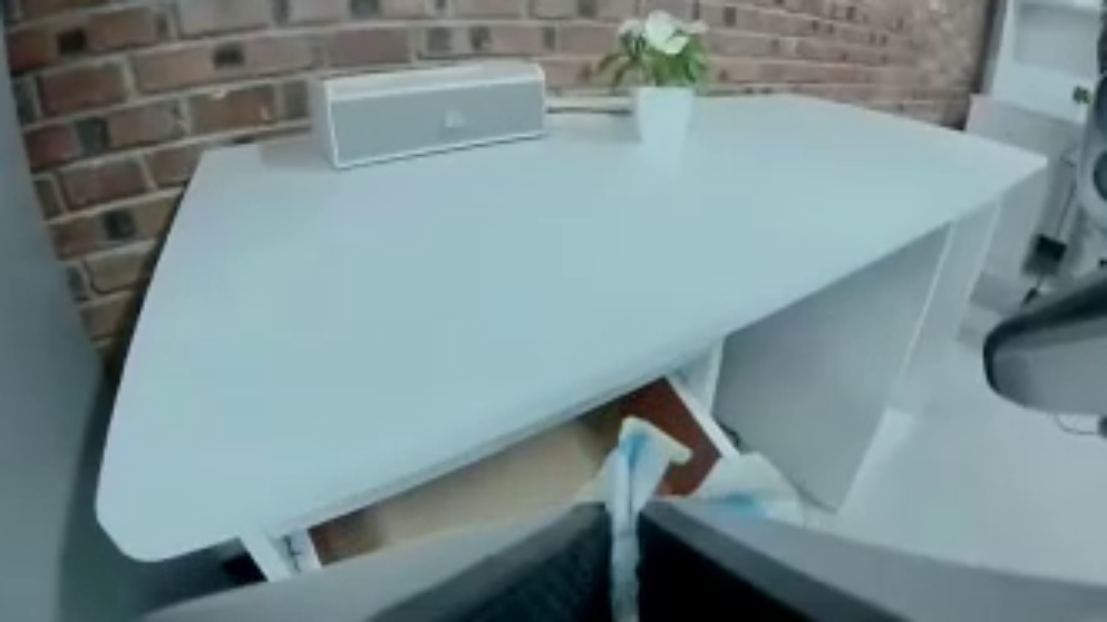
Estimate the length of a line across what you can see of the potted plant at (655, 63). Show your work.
Actual span ~ 12.0 cm
Opposite edges: (635, 120), (672, 19)
Span in pixels = sqrt((672 - 635)**2 + (120 - 19)**2) = 108 px
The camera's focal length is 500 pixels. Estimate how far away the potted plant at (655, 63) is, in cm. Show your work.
Depth = focal length * actual span / span in pixels = 500 * 12.0 / 108 = 55.6 cm
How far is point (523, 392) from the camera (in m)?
0.20
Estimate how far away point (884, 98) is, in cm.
156.1
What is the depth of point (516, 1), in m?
0.72
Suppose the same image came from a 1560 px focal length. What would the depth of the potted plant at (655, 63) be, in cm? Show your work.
Depth = focal length * actual span / span in pixels = 1560 * 12.0 / 108 = 173.3 cm
